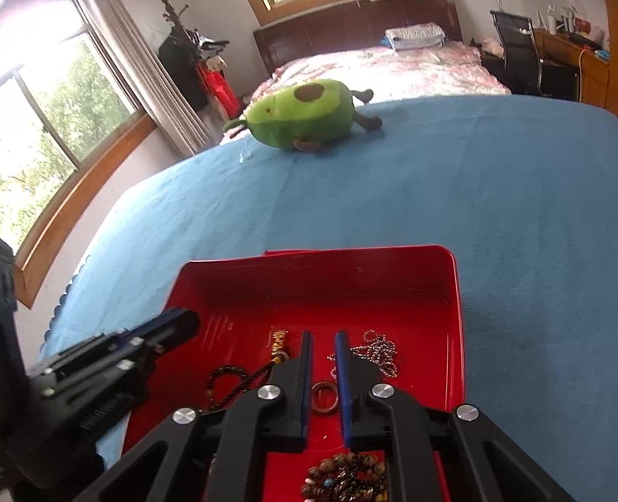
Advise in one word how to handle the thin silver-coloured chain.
Gently

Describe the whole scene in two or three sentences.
A red tray holding a ring, a chain and beaded jewellery sits on a blue surface, with black gripper fingers reaching over it. A green plush toy lies further back on the blue surface. Behind it are a bed with a patterned cover, a desk with a chair, and a window on the left.

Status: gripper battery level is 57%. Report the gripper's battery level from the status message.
The gripper's battery level is 57%.

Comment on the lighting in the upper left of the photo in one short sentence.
Daylight through the window makes that area very bright and washed out.

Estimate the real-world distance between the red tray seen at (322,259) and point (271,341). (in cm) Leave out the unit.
10.0

